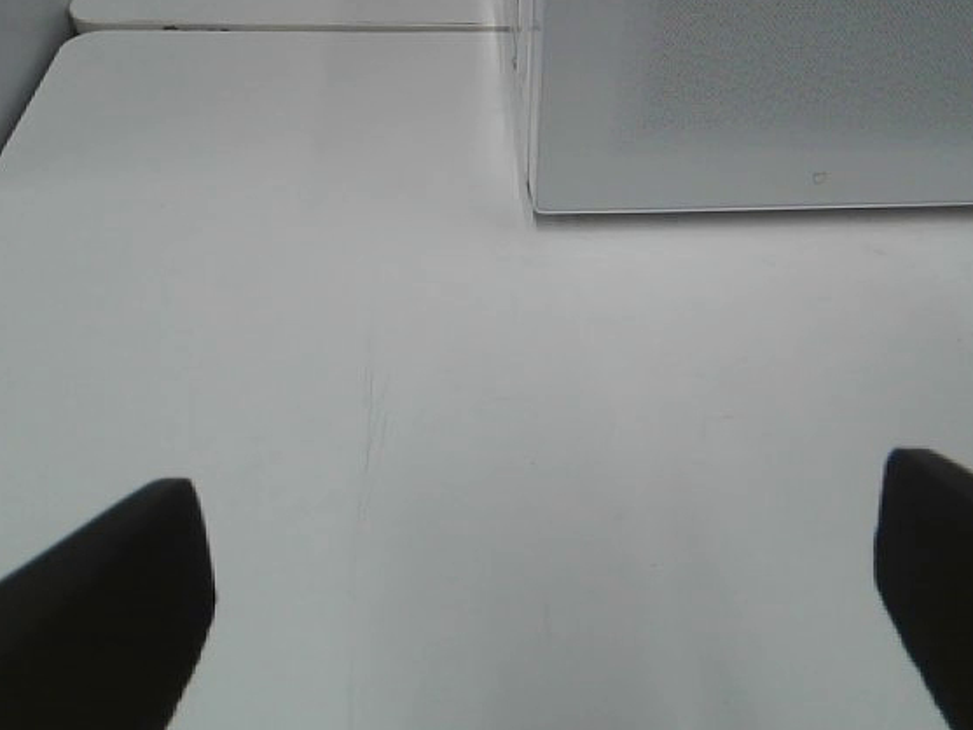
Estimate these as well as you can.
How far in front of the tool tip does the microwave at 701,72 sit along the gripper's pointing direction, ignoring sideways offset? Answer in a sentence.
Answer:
The microwave at 701,72 lies ahead of the gripper tips, along the gripper axis, by 37.1 centimeters.
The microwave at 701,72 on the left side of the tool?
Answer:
nope
